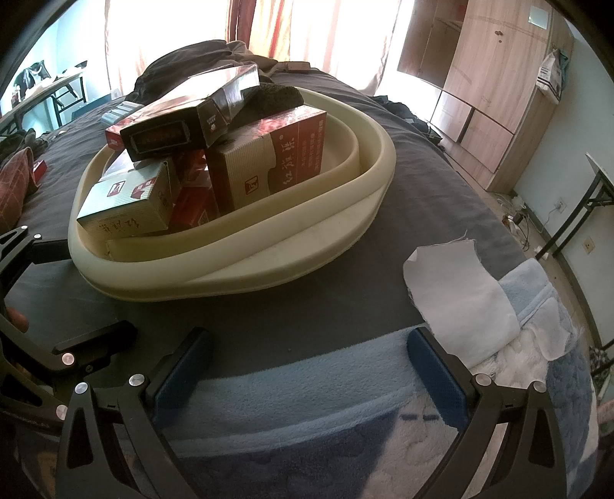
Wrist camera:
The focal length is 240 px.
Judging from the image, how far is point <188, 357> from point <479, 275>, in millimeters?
Approx. 196 mm.
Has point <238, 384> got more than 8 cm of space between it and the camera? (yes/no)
Yes.
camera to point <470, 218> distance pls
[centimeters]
Approx. 18.7 cm.
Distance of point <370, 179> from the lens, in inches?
Approx. 5.7 in.
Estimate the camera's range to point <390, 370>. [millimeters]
Approx. 112 mm.
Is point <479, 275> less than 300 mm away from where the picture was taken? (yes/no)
Yes.
